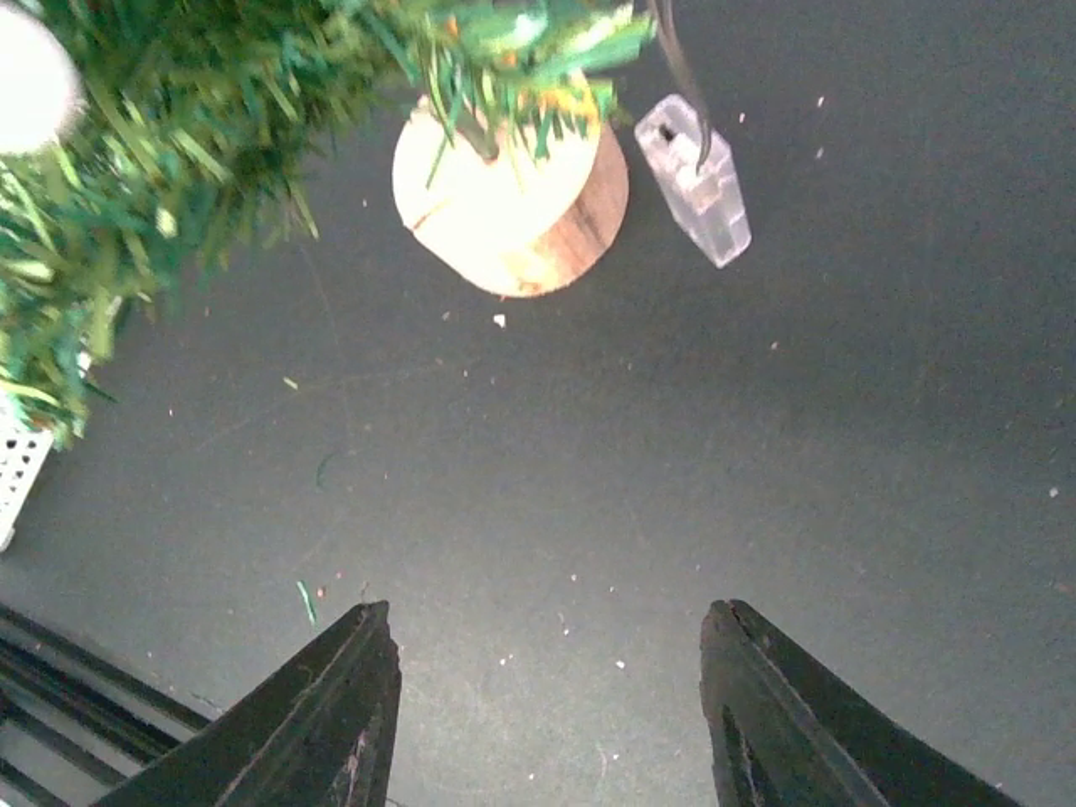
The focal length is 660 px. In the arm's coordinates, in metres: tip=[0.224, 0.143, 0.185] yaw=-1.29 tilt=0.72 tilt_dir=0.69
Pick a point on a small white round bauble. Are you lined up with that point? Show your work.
Small white round bauble: pixel (39, 76)
Spot straight below the gripper: (698, 574)
Gap right in the image: about -0.042 m
Gap up in the image: about 0.064 m
Image right, in the arm's axes = (cos(yaw), sin(yaw)) = (cos(-1.29), sin(-1.29)) = (0.277, -0.961)
Image up, in the arm's axes = (-sin(yaw), cos(yaw)) = (0.961, 0.277)
Move = gap right * image right + gap up * image up = -0.042 * (0.277, -0.961) + 0.064 * (0.961, 0.277) = (0.050, 0.058) m
Goal = tip + move = (0.224, 0.143) + (0.050, 0.058) = (0.274, 0.201) m
Length of the move = sqrt(0.050^2 + 0.058^2) = 0.077 m
Lined up (within 0.02 m)? 0.077 >= 0.02, so no
